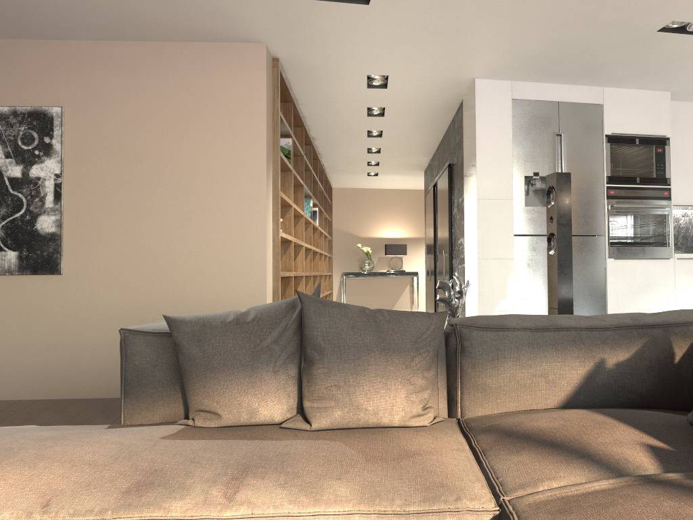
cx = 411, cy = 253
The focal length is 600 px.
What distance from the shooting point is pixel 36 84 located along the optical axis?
416 centimetres

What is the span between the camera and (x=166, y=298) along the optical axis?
4.17 metres

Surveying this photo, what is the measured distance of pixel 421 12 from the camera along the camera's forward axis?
3.79 meters

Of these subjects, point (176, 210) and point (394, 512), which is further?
point (176, 210)

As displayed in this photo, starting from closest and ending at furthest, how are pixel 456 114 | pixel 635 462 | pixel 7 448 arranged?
pixel 635 462 → pixel 7 448 → pixel 456 114

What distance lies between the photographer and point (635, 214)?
5399 mm

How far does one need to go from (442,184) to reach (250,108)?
318 cm

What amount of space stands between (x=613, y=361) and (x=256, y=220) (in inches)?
117

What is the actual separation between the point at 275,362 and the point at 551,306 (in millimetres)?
1322

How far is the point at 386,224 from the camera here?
11670 mm

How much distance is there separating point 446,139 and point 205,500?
6.10 metres

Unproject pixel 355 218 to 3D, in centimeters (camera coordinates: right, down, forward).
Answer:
(-109, -69, 1154)

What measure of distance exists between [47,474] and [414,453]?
2.67ft

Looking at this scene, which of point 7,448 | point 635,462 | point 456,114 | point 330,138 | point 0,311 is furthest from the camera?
point 330,138

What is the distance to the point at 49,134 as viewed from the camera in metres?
4.12

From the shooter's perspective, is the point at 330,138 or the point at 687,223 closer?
the point at 687,223

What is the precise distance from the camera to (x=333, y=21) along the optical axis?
3908mm

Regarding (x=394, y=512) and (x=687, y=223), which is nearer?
(x=394, y=512)

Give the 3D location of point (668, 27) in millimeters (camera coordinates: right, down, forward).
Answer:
(1787, -1574, 4136)

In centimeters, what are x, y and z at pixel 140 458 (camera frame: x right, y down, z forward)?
(-63, 47, 138)

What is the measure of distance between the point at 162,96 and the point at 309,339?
3.23 m

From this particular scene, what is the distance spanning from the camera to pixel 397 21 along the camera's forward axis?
12.9ft

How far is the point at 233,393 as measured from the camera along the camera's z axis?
5.41 ft
